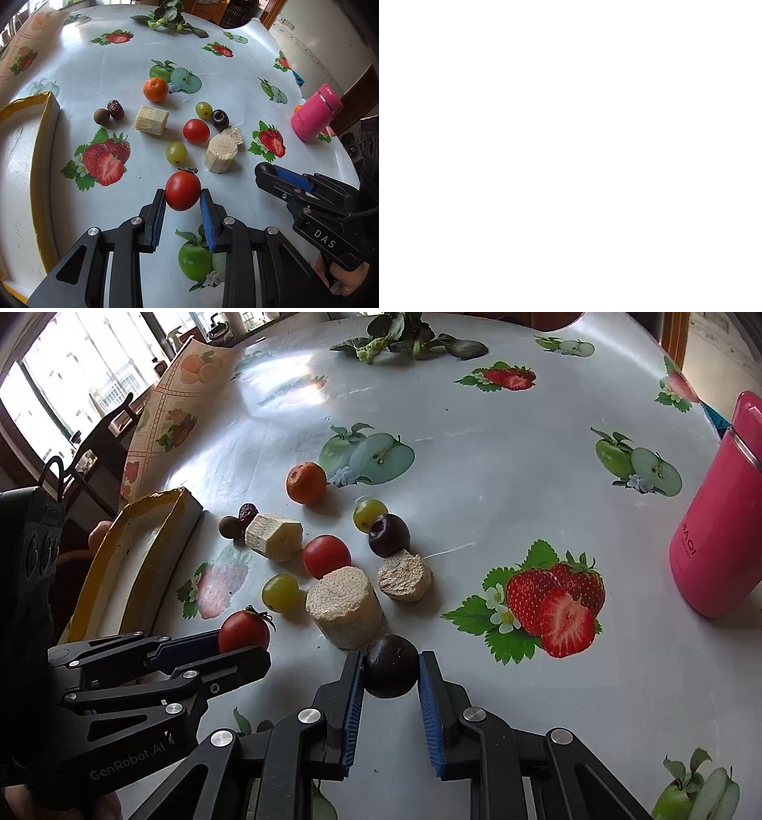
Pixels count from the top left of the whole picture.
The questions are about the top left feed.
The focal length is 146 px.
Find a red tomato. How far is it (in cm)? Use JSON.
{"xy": [183, 190], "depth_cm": 10.8}
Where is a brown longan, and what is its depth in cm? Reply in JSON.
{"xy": [101, 115], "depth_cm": 15.4}
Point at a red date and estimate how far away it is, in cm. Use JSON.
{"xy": [115, 109], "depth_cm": 16.1}
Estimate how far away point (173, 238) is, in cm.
13.2
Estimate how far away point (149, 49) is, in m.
0.225
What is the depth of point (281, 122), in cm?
24.3
